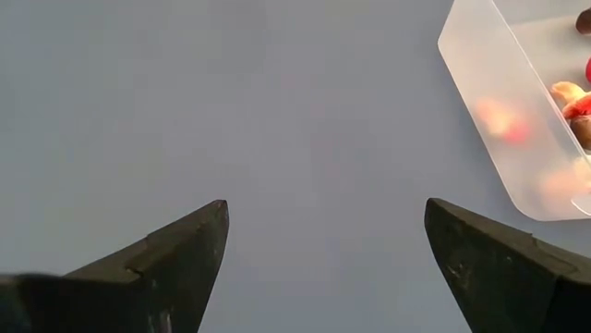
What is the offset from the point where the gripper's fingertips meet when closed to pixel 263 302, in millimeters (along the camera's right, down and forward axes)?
(-30, 66, 77)

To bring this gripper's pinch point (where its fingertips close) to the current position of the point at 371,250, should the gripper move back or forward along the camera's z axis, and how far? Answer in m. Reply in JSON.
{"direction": "forward", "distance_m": 0.089}

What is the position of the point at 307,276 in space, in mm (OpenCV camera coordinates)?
(8, 70, 192)

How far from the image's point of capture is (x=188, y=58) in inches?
9.89

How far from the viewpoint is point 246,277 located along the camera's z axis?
7.52 inches

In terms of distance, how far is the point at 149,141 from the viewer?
0.224m

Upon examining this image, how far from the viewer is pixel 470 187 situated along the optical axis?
0.707ft

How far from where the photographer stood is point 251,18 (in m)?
0.269

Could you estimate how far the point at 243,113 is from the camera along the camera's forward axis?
0.233 m

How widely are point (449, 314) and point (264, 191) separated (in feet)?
0.466

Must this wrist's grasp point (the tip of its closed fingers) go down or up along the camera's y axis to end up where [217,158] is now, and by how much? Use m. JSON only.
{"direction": "up", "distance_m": 0.024}

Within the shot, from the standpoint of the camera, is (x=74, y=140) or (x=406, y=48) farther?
(x=406, y=48)

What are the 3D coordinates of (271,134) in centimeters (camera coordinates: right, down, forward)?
(-1.8, -2.4, 22.7)

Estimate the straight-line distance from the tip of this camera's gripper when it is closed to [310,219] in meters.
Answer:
0.097

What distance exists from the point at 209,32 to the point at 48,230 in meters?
0.195

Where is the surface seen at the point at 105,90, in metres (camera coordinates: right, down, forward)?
(-0.153, -0.061, 0.239)

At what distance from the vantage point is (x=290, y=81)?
245 millimetres

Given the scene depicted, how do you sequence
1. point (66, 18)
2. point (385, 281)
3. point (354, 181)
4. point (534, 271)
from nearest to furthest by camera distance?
point (534, 271), point (385, 281), point (354, 181), point (66, 18)

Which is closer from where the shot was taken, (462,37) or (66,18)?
(462,37)

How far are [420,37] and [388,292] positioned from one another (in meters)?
0.215

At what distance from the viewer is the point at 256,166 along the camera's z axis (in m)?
0.218

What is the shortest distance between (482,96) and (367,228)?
0.128 meters

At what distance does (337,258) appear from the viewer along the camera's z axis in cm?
19.6

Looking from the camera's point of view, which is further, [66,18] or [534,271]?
[66,18]

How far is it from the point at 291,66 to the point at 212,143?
9.3 centimetres

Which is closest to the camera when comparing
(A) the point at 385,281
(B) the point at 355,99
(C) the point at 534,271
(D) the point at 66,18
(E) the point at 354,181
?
(C) the point at 534,271

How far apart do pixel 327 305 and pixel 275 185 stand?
8.5cm
